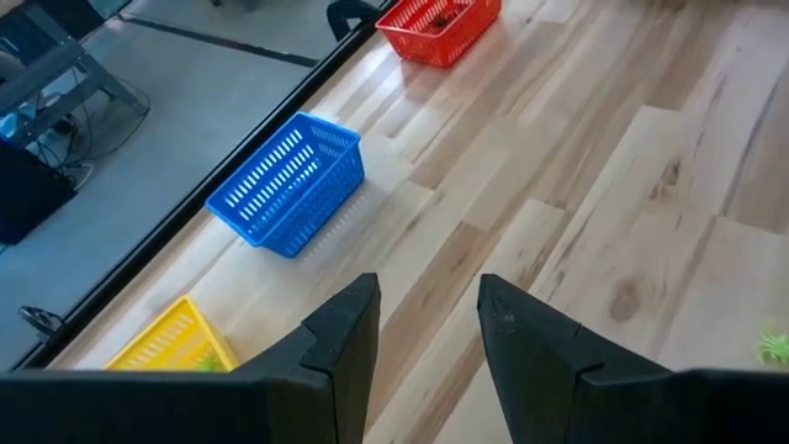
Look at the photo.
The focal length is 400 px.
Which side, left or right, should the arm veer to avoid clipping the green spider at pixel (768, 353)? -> left
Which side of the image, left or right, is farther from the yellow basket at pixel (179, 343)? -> right
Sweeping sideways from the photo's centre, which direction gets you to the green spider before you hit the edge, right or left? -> right
